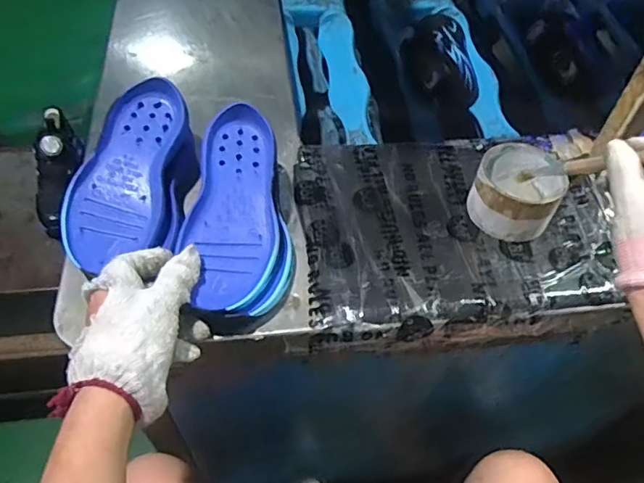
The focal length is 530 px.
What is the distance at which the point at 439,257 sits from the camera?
1.672 ft

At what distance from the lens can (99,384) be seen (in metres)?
0.351

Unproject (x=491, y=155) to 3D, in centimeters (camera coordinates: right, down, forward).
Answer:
(17.1, -8.7, 53.6)

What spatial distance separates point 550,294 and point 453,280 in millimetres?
90

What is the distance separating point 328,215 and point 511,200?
0.174m

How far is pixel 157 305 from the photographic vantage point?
1.285 feet

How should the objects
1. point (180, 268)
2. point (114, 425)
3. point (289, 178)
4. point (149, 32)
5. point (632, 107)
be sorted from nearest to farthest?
1. point (114, 425)
2. point (180, 268)
3. point (632, 107)
4. point (289, 178)
5. point (149, 32)

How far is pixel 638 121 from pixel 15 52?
1784 millimetres

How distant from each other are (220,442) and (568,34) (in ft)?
2.571

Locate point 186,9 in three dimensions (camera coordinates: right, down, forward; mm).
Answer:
(-199, -341, 777)

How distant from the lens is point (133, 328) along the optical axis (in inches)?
14.63

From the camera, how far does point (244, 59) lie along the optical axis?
2.260 feet

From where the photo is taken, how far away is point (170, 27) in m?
0.744

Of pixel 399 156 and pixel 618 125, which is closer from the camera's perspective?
pixel 618 125

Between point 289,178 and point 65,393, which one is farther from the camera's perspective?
point 289,178

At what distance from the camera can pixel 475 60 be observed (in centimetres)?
78.5

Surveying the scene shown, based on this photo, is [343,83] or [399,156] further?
[343,83]

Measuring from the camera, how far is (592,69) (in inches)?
30.16

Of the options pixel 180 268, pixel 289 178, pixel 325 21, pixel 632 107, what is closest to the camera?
pixel 180 268

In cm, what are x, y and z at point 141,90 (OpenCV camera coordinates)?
(-18.2, -15.2, 53.2)

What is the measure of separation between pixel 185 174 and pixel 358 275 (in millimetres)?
213

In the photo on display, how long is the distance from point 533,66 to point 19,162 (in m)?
0.873

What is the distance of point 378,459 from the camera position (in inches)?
37.39
